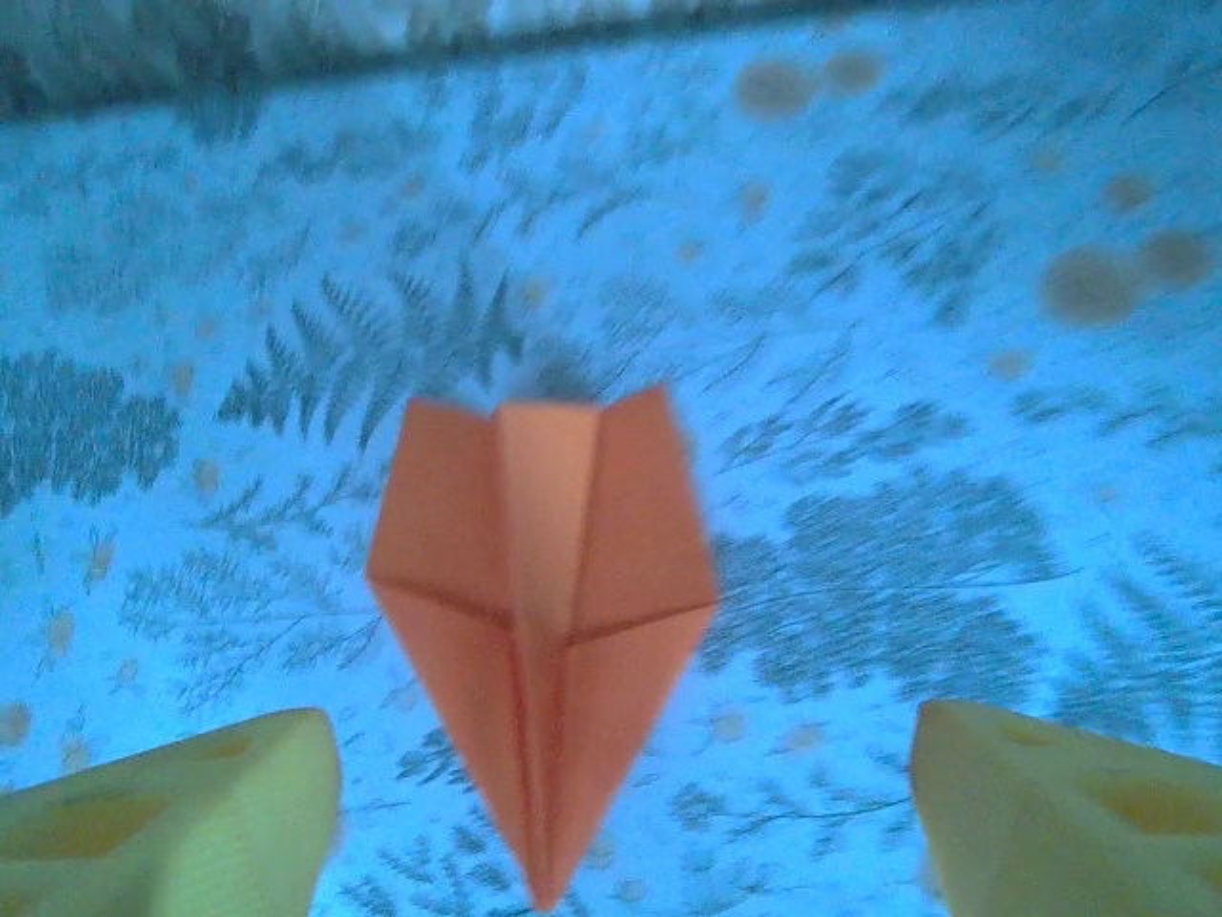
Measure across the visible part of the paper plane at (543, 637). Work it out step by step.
Actual size ≈ 12.5 cm
Edge pixels: (416, 671), (717, 592)
Size in pixels = √((717 − 416)² + (671 − 592)²) = 311 px
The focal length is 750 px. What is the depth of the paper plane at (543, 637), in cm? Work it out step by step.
Depth = focal length × actual size ÷ size in pixels = 750 × 12.5 ÷ 311 = 30.1 cm
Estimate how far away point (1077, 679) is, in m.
0.285
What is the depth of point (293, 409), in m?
0.363
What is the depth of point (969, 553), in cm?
30.4
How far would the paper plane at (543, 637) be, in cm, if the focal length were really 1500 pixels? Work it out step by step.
Depth = focal length × actual size ÷ size in pixels = 1500 × 12.5 ÷ 311 = 60.3 cm
